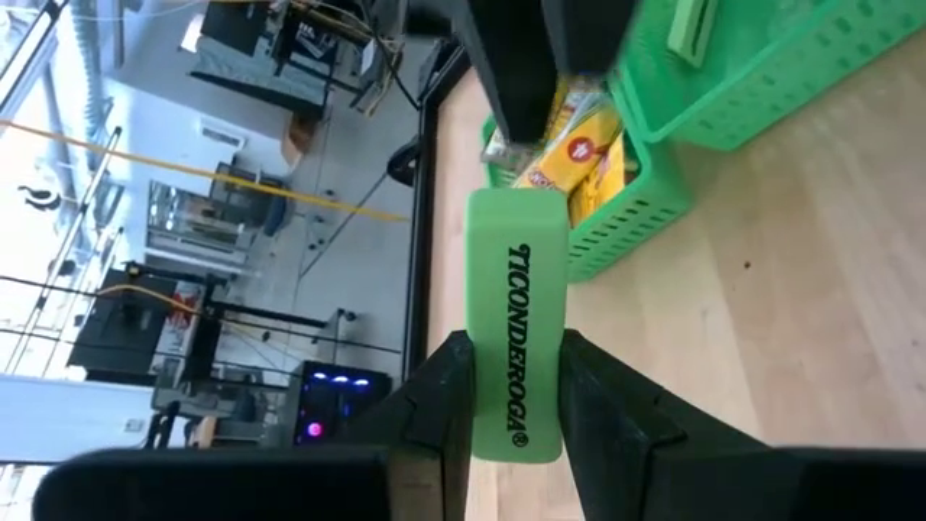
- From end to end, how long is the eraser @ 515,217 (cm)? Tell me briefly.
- The length of the eraser @ 515,217 is about 5.9 centimeters.
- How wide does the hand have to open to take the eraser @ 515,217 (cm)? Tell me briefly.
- The breadth of the eraser @ 515,217 is about 2.0 centimeters.
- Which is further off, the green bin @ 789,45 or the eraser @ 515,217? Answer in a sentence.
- Between the eraser @ 515,217 and the green bin @ 789,45, the one that lies farther from the camera is the green bin.
